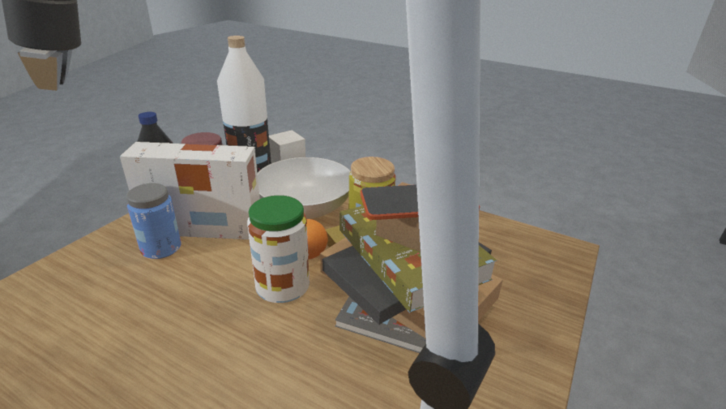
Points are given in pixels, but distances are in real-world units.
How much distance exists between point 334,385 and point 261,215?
245 mm

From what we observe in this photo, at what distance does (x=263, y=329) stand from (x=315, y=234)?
0.176 metres

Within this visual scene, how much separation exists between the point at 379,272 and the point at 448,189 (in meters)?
0.366

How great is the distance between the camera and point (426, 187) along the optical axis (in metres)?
0.289

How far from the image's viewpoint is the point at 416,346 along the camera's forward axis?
616 mm

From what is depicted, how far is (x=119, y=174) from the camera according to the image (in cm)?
252.7

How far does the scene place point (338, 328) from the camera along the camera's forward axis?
65.6cm

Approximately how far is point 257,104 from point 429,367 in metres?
0.667

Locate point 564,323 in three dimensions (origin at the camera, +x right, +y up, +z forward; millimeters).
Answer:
(299, -177, 676)

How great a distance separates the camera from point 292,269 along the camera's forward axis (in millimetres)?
661

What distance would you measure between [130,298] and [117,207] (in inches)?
69.90

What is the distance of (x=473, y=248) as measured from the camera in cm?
30.7

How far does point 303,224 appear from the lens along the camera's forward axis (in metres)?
0.649

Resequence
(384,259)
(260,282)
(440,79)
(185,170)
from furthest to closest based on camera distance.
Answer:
(185,170)
(260,282)
(384,259)
(440,79)

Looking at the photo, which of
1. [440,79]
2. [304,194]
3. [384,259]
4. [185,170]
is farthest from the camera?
[304,194]

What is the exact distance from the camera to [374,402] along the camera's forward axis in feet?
1.822

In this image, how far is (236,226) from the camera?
815mm

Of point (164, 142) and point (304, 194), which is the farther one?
point (304, 194)

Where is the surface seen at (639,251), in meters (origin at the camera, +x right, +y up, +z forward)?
(1.252, -0.211, 2.057)

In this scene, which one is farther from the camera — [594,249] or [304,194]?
[304,194]

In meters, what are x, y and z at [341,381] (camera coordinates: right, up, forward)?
(-0.027, -0.225, 0.581)

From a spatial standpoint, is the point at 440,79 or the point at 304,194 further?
the point at 304,194

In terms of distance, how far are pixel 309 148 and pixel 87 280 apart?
87.01 inches
